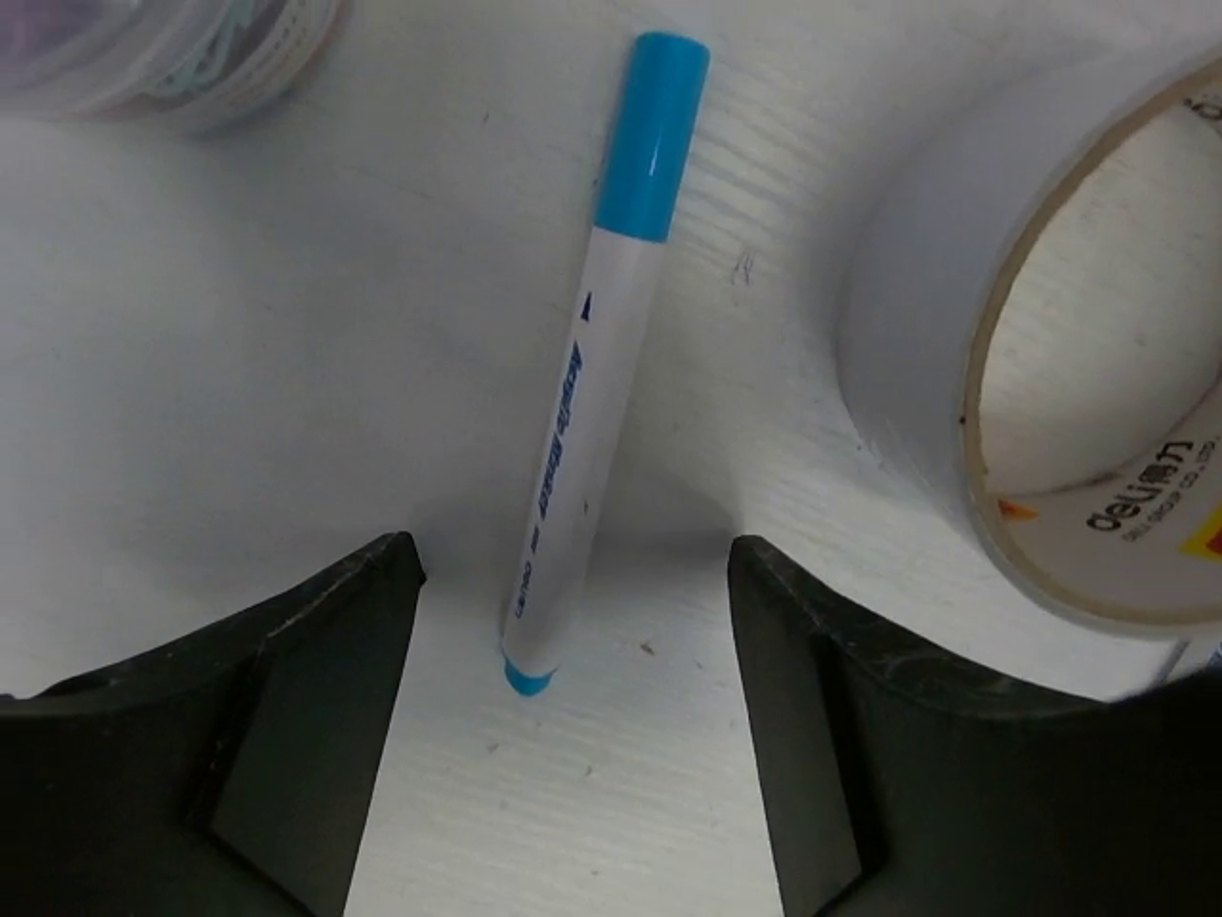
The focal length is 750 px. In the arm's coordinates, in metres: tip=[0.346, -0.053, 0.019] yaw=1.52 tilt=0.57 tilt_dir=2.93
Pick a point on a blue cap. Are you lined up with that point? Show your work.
Blue cap: pixel (669, 67)
Going straight down, the gripper lands at: (569, 550)
Gap right in the image ≈ 0.016 m
Gap up in the image ≈ 0.085 m
Image right, in the arm's axes = (cos(yaw), sin(yaw)) = (cos(1.52), sin(1.52)) = (0.051, 0.999)
Image up, in the arm's axes = (-sin(yaw), cos(yaw)) = (-0.999, 0.051)
Move = gap right · image right + gap up · image up = 0.016 · (0.051, 0.999) + 0.085 · (-0.999, 0.051) = (-0.084, 0.020) m
New position = tip + move = (0.346, -0.053) + (-0.084, 0.020) = (0.262, -0.033) m
Distance to move = √((-0.084)² + 0.020²) = 0.086 m
Lined up (within 0.02 m)? 0.086 ≥ 0.02, so no
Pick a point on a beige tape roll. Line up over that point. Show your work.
Beige tape roll: pixel (1117, 553)
Going straight down, the gripper lands at: (569, 550)
Gap right in the image ≈ 0.094 m
Gap up in the image ≈ 0.008 m
Image right, in the arm's axes = (cos(yaw), sin(yaw)) = (cos(1.52), sin(1.52)) = (0.051, 0.999)
Image up, in the arm's axes = (-sin(yaw), cos(yaw)) = (-0.999, 0.051)
Move = gap right · image right + gap up · image up = 0.094 · (0.051, 0.999) + 0.008 · (-0.999, 0.051) = (-0.003, 0.094) m
New position = tip + move = (0.346, -0.053) + (-0.003, 0.094) = (0.343, 0.041) m
Distance to move = √((-0.003)² + 0.094²) = 0.094 m
Lined up already (within 0.02 m)? 0.094 ≥ 0.02, so no
